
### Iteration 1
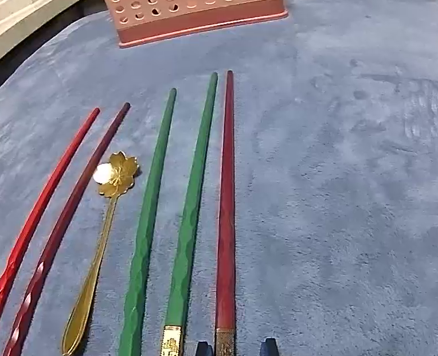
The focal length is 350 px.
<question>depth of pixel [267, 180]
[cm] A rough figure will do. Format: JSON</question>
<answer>{"value_cm": 18}</answer>
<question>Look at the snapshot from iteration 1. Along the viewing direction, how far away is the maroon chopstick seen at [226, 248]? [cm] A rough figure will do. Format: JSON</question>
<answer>{"value_cm": 15}</answer>
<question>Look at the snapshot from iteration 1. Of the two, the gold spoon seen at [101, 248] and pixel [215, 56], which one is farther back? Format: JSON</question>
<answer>{"value": "pixel [215, 56]"}</answer>

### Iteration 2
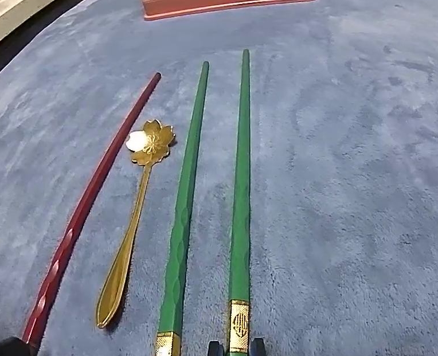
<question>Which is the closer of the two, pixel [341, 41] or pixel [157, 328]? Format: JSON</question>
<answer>{"value": "pixel [157, 328]"}</answer>
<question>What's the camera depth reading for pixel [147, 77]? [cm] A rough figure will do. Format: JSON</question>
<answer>{"value_cm": 27}</answer>
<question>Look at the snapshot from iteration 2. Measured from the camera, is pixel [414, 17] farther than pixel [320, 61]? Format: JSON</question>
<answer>{"value": true}</answer>

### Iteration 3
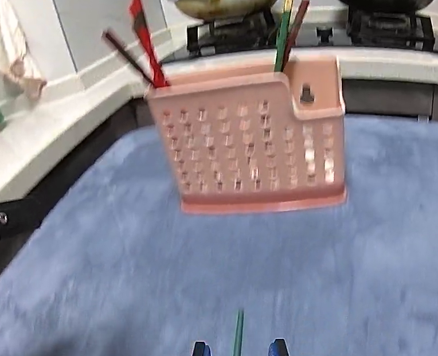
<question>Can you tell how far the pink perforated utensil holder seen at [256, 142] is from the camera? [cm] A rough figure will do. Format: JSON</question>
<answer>{"value_cm": 34}</answer>
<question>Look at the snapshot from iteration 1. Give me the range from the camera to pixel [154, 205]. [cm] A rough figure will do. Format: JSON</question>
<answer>{"value_cm": 18}</answer>
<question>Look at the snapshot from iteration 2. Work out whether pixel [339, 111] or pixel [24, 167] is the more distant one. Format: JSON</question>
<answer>{"value": "pixel [24, 167]"}</answer>
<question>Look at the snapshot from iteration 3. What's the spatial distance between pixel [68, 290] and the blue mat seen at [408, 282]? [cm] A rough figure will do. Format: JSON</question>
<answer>{"value_cm": 34}</answer>
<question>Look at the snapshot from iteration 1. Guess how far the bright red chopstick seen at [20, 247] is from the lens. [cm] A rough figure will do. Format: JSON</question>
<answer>{"value_cm": 18}</answer>
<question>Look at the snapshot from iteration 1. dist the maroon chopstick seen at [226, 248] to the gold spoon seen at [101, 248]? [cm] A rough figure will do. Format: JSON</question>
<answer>{"value_cm": 7}</answer>
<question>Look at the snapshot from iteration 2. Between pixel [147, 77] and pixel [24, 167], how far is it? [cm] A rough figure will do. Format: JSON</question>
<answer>{"value_cm": 11}</answer>
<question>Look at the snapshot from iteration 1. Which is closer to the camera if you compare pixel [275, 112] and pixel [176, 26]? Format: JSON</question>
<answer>{"value": "pixel [275, 112]"}</answer>
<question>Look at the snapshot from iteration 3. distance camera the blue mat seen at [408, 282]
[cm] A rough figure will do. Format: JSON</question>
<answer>{"value_cm": 26}</answer>
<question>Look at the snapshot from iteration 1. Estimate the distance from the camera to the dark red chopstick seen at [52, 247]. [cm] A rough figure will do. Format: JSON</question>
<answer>{"value_cm": 18}</answer>
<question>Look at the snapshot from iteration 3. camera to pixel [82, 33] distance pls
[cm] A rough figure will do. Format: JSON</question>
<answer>{"value_cm": 86}</answer>
